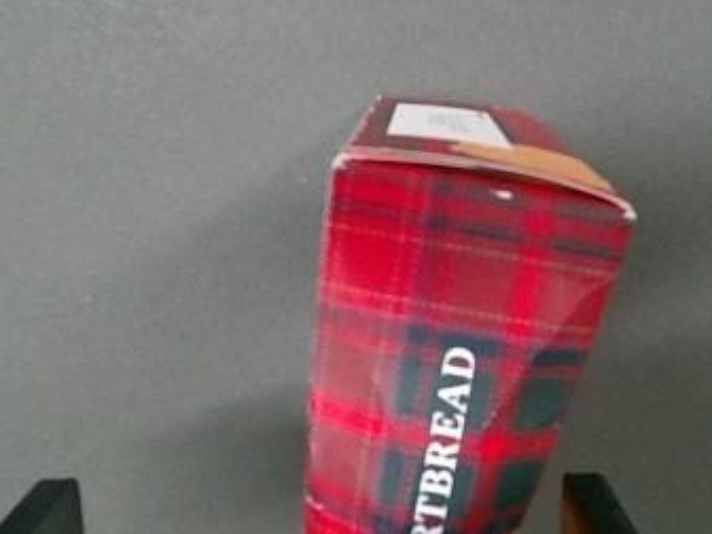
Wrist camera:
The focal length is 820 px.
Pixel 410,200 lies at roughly 11.0 centimetres from the camera.
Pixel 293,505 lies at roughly 23.6 centimetres from the camera.
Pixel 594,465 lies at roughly 22.9 centimetres from the camera.
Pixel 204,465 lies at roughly 23.3 centimetres from the camera.
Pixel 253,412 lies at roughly 22.8 centimetres from the camera.
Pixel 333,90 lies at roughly 20.4 centimetres from the camera.
